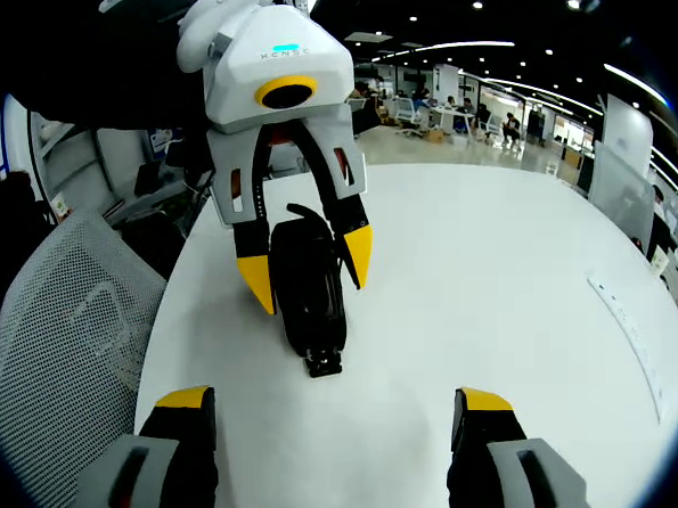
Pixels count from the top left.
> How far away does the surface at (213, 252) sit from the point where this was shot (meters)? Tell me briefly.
Relative to the camera, the surface at (213, 252) sits at a depth of 0.299m.
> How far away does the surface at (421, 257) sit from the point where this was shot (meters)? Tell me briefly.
Relative to the camera, the surface at (421, 257) sits at a depth of 0.268m.
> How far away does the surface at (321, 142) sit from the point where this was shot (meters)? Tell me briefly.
Relative to the camera, the surface at (321, 142) sits at a depth of 0.147m.
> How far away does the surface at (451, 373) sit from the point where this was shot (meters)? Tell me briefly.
Relative to the camera, the surface at (451, 373) sits at a depth of 0.158m.
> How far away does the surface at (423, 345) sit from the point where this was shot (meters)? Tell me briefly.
Relative to the camera, the surface at (423, 345) sits at a depth of 0.181m.
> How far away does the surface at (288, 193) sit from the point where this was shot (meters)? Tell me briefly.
Relative to the camera, the surface at (288, 193) sits at a depth of 0.447m.
